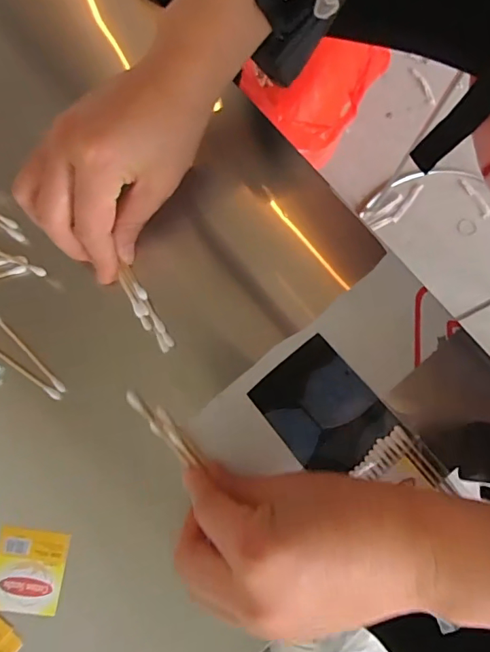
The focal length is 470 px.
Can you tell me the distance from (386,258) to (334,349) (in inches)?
2.78

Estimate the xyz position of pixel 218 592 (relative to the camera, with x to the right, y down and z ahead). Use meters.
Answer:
(-0.012, 0.121, 0.220)

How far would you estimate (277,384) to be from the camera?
29.7 centimetres

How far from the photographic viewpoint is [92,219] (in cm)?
25.8

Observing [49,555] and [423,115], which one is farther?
[423,115]

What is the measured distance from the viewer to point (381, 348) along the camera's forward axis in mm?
301

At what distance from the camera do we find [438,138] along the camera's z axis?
397 mm

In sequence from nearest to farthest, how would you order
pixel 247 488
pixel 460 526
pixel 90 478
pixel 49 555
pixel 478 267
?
1. pixel 460 526
2. pixel 247 488
3. pixel 49 555
4. pixel 90 478
5. pixel 478 267

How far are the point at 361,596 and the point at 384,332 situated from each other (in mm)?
153

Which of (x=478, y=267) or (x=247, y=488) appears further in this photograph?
(x=478, y=267)

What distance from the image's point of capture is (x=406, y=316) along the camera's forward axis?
306 mm

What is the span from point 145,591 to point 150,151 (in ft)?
1.464

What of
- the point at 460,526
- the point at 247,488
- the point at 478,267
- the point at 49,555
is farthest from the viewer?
the point at 478,267

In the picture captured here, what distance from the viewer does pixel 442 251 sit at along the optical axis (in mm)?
797

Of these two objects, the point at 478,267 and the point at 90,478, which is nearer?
the point at 90,478

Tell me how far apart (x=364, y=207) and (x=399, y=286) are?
1.756 ft

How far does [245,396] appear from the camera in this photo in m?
0.296

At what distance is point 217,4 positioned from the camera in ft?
0.797

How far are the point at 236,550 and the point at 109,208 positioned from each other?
0.597 ft

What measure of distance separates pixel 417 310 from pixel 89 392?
0.478 meters

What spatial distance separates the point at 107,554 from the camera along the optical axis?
1.758 ft

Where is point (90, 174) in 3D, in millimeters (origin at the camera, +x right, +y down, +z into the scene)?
(-78, -77, 241)

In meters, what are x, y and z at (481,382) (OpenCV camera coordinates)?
(0.152, 0.036, 0.304)
